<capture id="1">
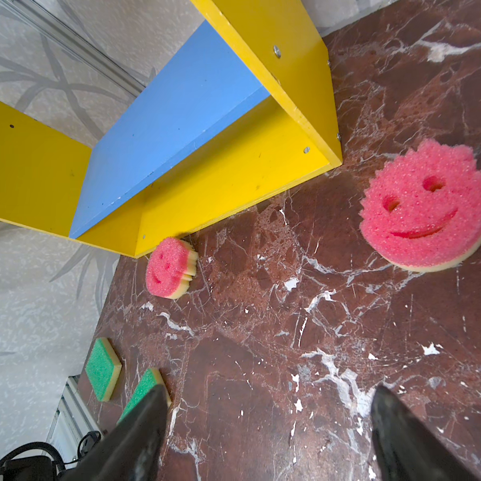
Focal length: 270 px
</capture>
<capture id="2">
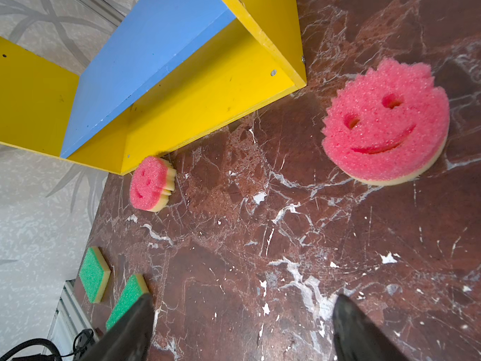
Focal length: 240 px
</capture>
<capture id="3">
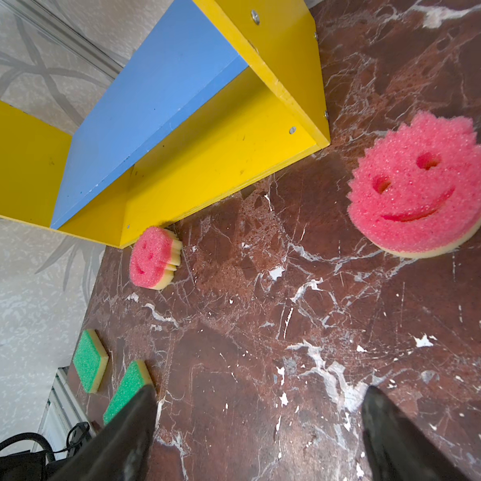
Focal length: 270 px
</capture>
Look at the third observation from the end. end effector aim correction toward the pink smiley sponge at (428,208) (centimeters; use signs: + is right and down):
[+13.8, -0.9]
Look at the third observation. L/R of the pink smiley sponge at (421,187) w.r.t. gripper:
right
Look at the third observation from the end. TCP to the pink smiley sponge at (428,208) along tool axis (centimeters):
15.0
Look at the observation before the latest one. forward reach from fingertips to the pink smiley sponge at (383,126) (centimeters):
13.9
